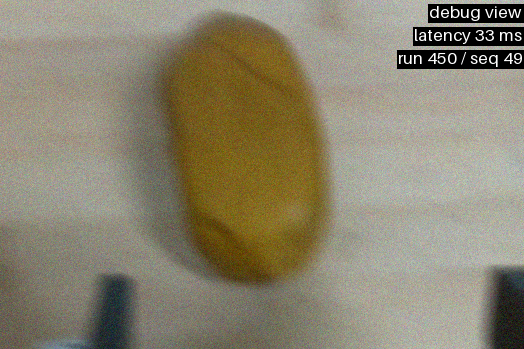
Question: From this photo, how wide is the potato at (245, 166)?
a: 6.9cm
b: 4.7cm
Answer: b

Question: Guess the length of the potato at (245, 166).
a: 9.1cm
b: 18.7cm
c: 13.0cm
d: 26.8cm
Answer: a

